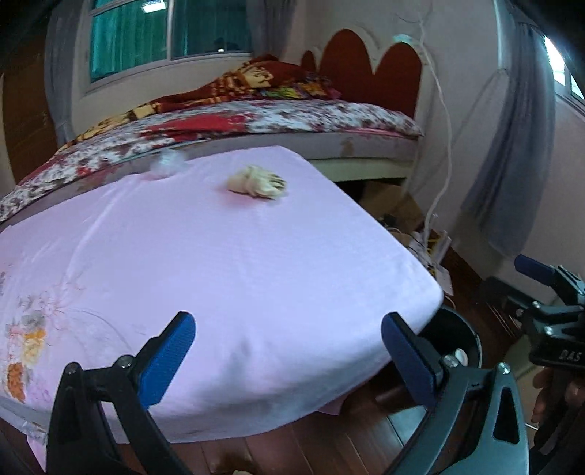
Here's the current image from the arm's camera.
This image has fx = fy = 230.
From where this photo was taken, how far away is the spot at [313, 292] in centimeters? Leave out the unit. 21.9
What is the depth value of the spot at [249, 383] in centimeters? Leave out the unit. 15.3
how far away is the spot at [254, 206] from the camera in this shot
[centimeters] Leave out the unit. 33.7
